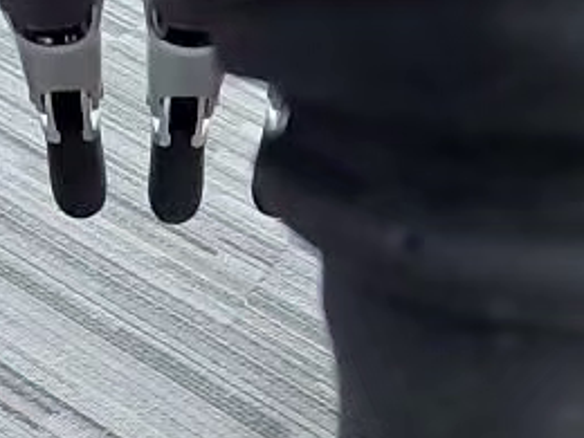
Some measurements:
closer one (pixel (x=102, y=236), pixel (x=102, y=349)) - Pixel (x=102, y=349).
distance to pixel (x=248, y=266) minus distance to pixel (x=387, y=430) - 86.7 centimeters.
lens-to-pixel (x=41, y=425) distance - 60.8 centimeters.
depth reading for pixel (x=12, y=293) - 72.0 centimeters.
